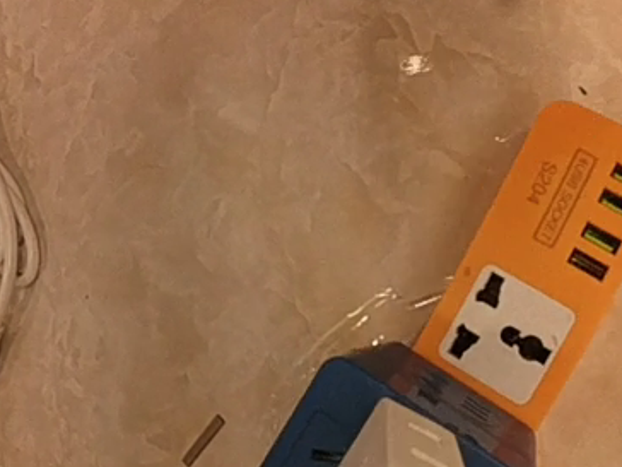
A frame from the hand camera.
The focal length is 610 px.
camera-to-point (50, 461) distance: 0.29 meters.
point (445, 346) depth from viewpoint: 0.19 meters.
depth at point (498, 84): 0.23 meters.
foreground pick, point (81, 89) vs point (580, 47): Point (580, 47).
range to point (86, 342): 0.29 meters.
sensor-to-point (316, 4) distance: 0.26 meters.
